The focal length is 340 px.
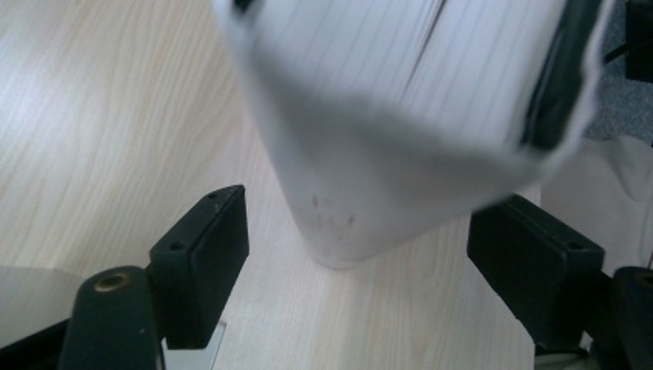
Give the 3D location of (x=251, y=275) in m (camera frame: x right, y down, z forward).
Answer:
(-0.053, 0.063, 0.236)

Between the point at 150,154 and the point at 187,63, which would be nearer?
the point at 150,154

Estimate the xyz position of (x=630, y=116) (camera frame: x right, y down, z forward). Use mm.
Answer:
(925, -210, 1010)

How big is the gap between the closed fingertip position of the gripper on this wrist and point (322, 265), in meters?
0.133

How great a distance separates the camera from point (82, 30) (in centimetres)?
30.5

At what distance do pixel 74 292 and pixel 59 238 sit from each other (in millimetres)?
46

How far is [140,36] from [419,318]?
33.2 cm

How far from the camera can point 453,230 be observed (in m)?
0.241

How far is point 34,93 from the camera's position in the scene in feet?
0.939

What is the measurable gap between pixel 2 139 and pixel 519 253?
373 mm

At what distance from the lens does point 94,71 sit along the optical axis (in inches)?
11.46

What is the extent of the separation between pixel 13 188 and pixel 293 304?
0.239 meters

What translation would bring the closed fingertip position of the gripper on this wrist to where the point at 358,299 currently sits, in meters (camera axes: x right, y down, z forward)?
(0.012, 0.071, 0.115)

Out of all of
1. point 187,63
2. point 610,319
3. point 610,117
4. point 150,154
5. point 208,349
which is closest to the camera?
point 610,319

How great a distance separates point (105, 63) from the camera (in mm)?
293

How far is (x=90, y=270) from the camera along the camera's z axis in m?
0.239

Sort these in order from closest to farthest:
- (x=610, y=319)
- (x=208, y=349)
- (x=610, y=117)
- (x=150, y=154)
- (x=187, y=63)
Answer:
(x=610, y=319), (x=208, y=349), (x=150, y=154), (x=187, y=63), (x=610, y=117)

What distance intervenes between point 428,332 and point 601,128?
112.4 cm

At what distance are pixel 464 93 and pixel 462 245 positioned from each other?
189 millimetres

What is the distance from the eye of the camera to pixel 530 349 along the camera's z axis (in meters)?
0.214

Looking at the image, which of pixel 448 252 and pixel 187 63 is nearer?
pixel 448 252

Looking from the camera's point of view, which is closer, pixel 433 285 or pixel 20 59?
pixel 433 285

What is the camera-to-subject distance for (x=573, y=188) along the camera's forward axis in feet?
0.959

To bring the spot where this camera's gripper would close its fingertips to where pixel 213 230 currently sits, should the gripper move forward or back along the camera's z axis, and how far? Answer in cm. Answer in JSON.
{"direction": "back", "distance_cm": 3.7}

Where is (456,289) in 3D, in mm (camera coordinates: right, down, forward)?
(89, 71, 228)

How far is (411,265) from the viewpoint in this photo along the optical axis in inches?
9.21

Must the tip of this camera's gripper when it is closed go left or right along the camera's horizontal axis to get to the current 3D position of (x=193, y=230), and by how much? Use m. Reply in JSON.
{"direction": "left", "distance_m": 0.039}
